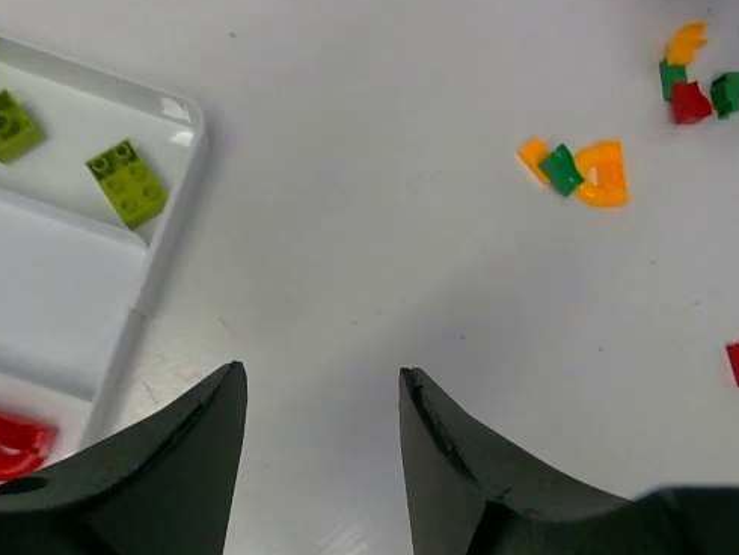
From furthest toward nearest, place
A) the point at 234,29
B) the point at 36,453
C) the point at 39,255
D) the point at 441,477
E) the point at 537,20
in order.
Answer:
1. the point at 537,20
2. the point at 234,29
3. the point at 39,255
4. the point at 36,453
5. the point at 441,477

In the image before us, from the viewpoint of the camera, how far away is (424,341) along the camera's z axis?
0.406m

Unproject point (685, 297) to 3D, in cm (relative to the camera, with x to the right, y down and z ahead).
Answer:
(23.5, 1.5, 44.6)

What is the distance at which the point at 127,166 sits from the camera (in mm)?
373

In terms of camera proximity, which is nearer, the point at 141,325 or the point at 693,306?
the point at 141,325

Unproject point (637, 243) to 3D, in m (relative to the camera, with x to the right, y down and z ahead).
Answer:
(0.198, -0.025, 0.447)

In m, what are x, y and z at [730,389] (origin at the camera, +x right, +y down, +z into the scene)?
(0.266, 0.083, 0.439)

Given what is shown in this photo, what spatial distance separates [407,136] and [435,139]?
2.0cm

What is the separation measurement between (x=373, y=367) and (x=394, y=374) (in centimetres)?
1.5

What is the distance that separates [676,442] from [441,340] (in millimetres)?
188

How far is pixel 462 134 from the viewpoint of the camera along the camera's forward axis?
43.8 cm

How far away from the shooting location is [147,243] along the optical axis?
380 millimetres

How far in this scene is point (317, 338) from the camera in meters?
0.394

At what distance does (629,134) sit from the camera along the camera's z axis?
46.2 cm

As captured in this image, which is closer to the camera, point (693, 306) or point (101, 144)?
point (101, 144)

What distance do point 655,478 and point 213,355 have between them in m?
0.320

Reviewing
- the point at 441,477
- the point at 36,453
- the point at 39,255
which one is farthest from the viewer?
the point at 39,255

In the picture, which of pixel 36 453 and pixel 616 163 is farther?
pixel 616 163

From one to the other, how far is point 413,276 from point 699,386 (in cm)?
22.6

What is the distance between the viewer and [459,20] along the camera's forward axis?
1.491 feet

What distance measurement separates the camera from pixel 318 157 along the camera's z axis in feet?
1.367

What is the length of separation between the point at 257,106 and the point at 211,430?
0.342 m

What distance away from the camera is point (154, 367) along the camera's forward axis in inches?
14.65
